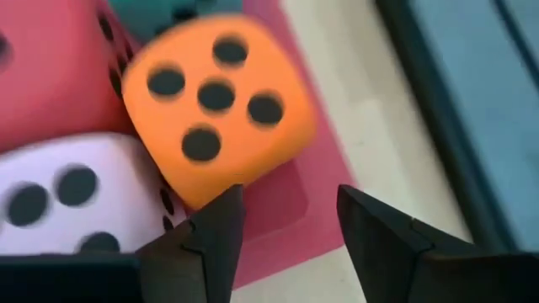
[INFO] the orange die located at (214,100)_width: 0.077 metres
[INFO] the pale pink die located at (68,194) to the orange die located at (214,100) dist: 0.071 metres
